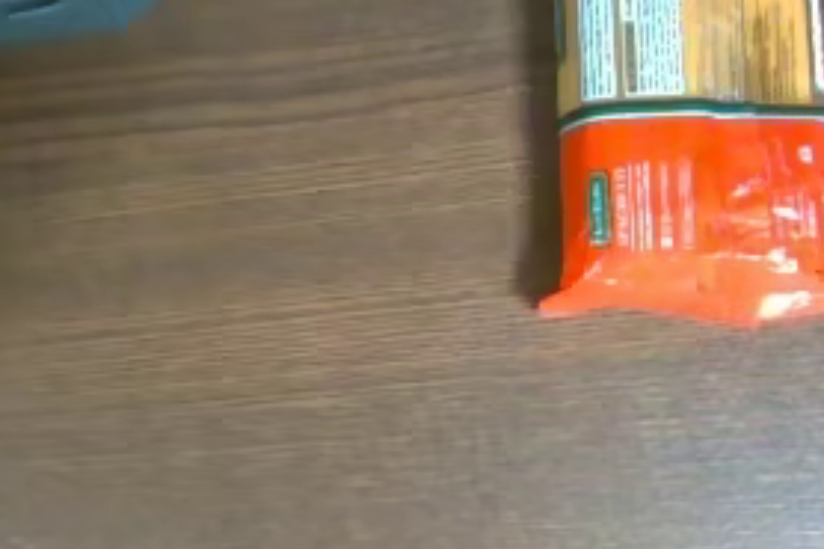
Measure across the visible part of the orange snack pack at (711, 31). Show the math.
Actual size ≈ 8.5 cm
Opposite edges: (563, 29), (820, 33)
Size in pixels = √((820 - 563)² + (33 - 29)²) = 257 px
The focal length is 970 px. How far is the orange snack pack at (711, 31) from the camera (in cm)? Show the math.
Distance from the camera = focal length · actual size / size in pixels = 970 · 8.5 / 257 = 32.1 cm
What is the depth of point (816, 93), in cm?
31.4
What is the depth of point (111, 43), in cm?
37.3
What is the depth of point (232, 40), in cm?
36.7
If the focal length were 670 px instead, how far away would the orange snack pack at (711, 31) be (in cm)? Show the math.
Distance from the camera = focal length · actual size / size in pixels = 670 · 8.5 / 257 = 22.2 cm
